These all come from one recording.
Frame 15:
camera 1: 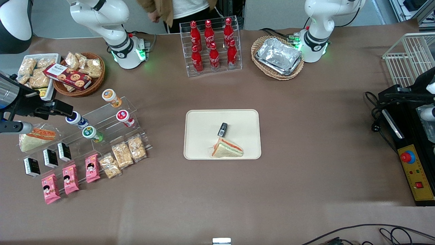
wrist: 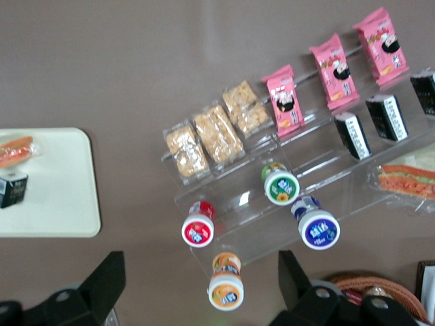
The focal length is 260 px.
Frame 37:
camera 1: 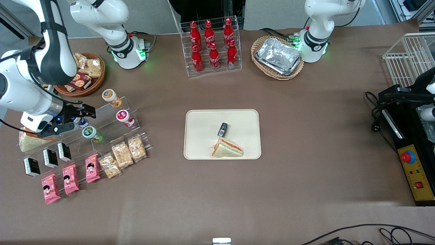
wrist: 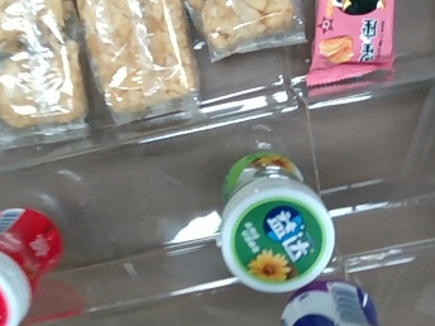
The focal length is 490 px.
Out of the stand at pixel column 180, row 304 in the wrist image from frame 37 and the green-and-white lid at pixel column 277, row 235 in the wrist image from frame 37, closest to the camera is the green-and-white lid.
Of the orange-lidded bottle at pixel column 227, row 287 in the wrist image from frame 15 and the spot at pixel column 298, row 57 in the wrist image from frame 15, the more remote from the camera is the spot at pixel column 298, row 57 in the wrist image from frame 15.
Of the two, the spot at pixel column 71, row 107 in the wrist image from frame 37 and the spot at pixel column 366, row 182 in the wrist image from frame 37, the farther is the spot at pixel column 366, row 182 in the wrist image from frame 37.
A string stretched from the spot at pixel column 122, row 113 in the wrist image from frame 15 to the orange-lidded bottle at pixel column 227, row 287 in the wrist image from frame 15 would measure 41cm.
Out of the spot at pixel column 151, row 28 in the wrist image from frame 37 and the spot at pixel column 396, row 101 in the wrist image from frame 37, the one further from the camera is the spot at pixel column 396, row 101 in the wrist image from frame 37.
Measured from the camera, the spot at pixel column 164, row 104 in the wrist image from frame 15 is 57cm away.
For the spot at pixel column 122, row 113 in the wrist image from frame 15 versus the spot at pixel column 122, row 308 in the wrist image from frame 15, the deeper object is the spot at pixel column 122, row 308 in the wrist image from frame 15.
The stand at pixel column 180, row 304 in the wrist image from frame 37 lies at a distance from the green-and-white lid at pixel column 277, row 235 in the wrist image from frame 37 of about 15cm.
